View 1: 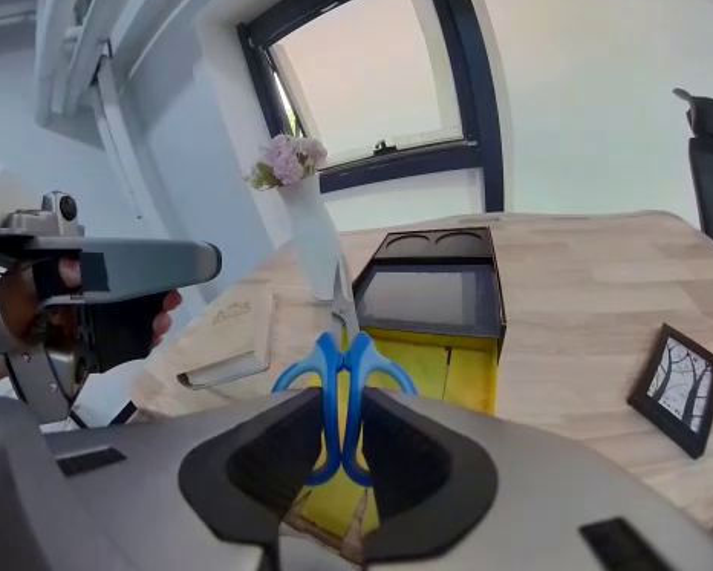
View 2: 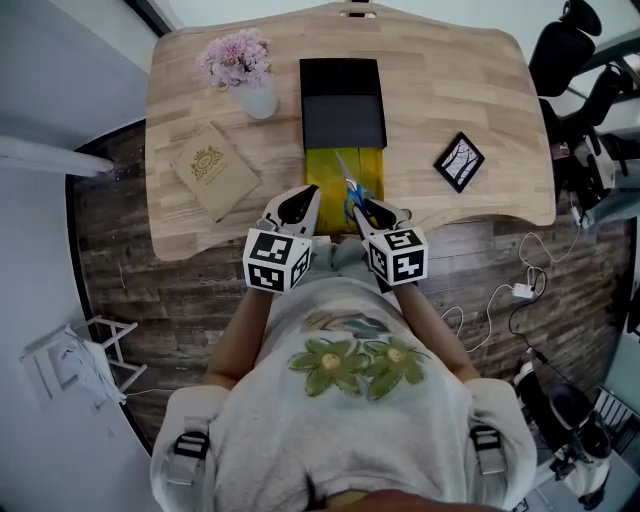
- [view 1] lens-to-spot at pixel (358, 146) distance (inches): 42
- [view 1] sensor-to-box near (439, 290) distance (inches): 12
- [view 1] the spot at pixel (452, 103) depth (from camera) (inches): 32
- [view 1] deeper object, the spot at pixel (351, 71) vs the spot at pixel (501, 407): spot at pixel (351, 71)
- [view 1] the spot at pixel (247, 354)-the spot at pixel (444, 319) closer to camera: spot at pixel (444, 319)
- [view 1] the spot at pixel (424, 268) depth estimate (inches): 14
